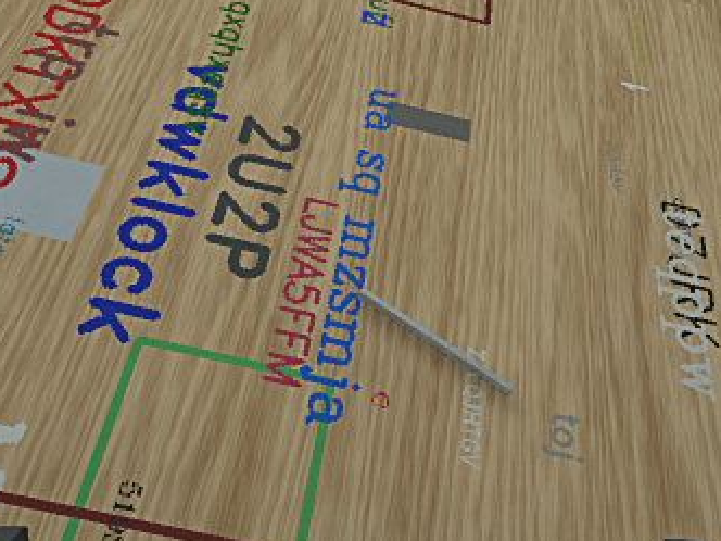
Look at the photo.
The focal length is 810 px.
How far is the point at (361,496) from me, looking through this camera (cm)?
approximately 17cm

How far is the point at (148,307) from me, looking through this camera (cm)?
approximately 19cm

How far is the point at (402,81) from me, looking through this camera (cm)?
approximately 26cm

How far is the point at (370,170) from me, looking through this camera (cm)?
approximately 23cm

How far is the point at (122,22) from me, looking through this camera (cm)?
approximately 25cm

